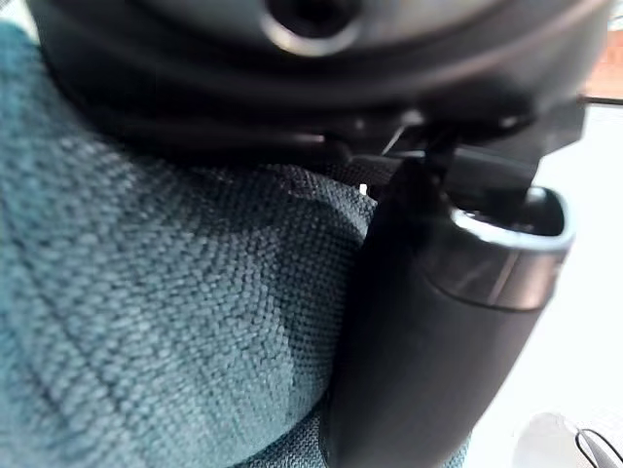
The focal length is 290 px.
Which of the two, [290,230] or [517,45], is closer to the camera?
[517,45]

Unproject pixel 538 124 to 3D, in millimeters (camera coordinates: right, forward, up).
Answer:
(36, 49, 21)

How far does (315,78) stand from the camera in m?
0.043

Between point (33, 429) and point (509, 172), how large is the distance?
84 millimetres

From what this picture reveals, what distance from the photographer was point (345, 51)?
0.132ft

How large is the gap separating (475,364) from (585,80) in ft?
0.165

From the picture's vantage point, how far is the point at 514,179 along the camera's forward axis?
5.2 centimetres

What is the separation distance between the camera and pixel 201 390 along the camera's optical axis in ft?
0.169

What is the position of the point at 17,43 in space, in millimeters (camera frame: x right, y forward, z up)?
(-46, 42, 31)

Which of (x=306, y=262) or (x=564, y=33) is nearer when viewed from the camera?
(x=564, y=33)

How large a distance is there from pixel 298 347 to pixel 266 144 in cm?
4.0

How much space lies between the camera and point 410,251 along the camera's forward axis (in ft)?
0.163

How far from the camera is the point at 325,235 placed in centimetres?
6.3

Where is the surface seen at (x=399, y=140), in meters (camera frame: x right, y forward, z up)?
(0.014, 0.055, 0.020)

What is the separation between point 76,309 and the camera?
0.041 m

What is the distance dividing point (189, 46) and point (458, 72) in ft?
0.124

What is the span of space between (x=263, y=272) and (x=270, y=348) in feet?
0.050

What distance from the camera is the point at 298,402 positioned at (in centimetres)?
6.5

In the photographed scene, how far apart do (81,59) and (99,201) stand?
0.066ft

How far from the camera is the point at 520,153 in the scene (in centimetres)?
5.0
